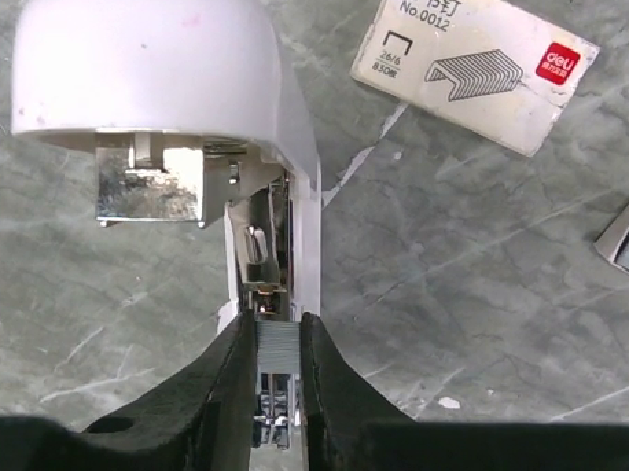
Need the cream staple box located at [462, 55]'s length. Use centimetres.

It comes to about 5.4 centimetres.

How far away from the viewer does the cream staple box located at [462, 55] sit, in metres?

Maybe 0.135 metres.

